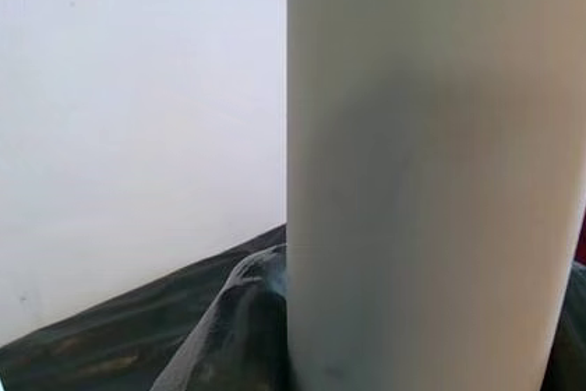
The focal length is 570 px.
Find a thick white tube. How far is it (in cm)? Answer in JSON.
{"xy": [502, 122], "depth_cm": 5.3}
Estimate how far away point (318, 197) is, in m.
0.058
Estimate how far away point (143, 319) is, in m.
0.737
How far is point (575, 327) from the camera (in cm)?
6.4
